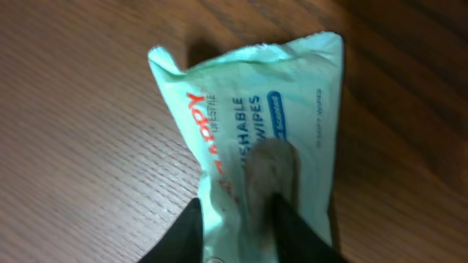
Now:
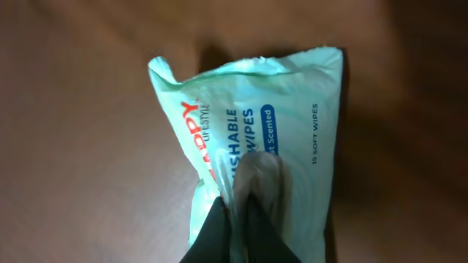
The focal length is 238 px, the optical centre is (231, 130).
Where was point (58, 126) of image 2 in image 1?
out of view
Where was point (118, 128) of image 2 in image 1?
[80, 61]
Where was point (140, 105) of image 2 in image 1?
[107, 35]
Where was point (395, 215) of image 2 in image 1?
[357, 152]
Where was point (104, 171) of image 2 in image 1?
[62, 109]
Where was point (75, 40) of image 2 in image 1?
out of view
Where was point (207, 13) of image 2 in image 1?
out of view
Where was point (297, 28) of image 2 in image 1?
out of view
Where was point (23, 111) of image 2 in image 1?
out of view
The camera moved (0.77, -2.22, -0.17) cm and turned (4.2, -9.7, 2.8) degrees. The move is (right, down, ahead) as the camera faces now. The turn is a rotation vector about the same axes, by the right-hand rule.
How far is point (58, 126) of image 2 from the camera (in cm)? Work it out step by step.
Match in image 1: out of view, so can't triangulate
Estimated depth ≈ 14.9 cm
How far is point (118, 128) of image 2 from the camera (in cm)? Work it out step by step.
Match in image 1: (80, 61)
Lens distortion: small
Corrected for the turn = (80, 61) rotated by (-4.2, 9.7, -2.8) degrees = (131, 90)
Shift in y = 90 − 128 = -38 px
Pixels from centre = 90 − 130 = -40 px
Depth = (focal length × move down − pixels from centre × move ahead) ÷ shift = (238 × (-2.22) − (-40) × (-0.17)) ÷ (-38) = (-528.36 − 6.8) ÷ (-38) = -535.16 ÷ (-38) = 14.1 cm
